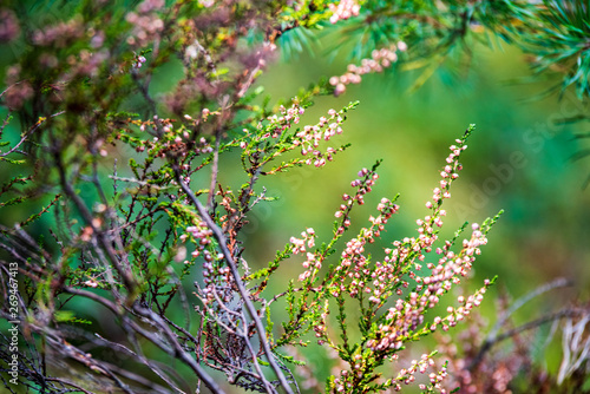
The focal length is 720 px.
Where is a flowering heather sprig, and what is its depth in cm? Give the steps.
Pixel: (367, 67)
Edge pixels: (334, 86), (406, 45)
Size in the image = sqrt((406 - 334)^2 + (86 - 45)^2) = 83 px
True size: about 4.0 cm
Distance = focal length * true size / size in the image = 720 * 4.0 / 83 = 34.7 cm
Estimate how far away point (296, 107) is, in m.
0.362
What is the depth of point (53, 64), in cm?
30.6
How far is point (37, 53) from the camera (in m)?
0.304
